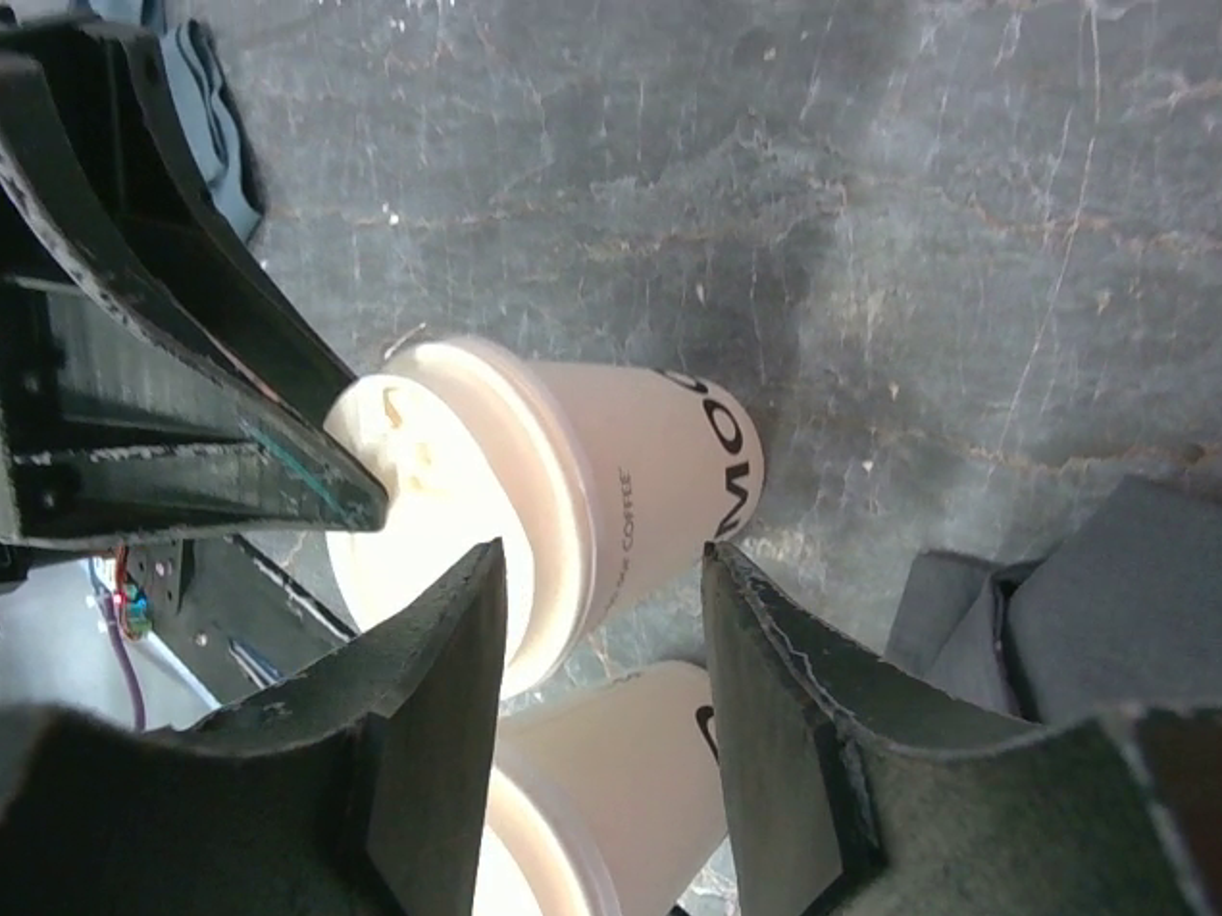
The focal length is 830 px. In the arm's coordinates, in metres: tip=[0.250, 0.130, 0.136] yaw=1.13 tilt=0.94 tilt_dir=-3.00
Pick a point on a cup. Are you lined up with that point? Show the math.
Cup: pixel (584, 460)
Going straight down, the gripper lands at: (866, 469)
Gap right in the picture ≈ -0.025 m
Gap up in the picture ≈ 0.013 m
Picture right, in the arm's axes = (cos(yaw), sin(yaw)) = (cos(1.13), sin(1.13)) = (0.427, 0.904)
Picture up, in the arm's axes = (-sin(yaw), cos(yaw)) = (-0.904, 0.427)
Move = gap right · picture right + gap up · picture up = -0.025 · (0.427, 0.904) + 0.013 · (-0.904, 0.427) = (-0.022, -0.017) m
Target = tip + move = (0.250, 0.130) + (-0.022, -0.017) = (0.228, 0.113) m
Length of the move = √((-0.022)² + (-0.017)²) = 0.028 m
Lined up (within 0.02 m)? 0.028 ≥ 0.02, so no
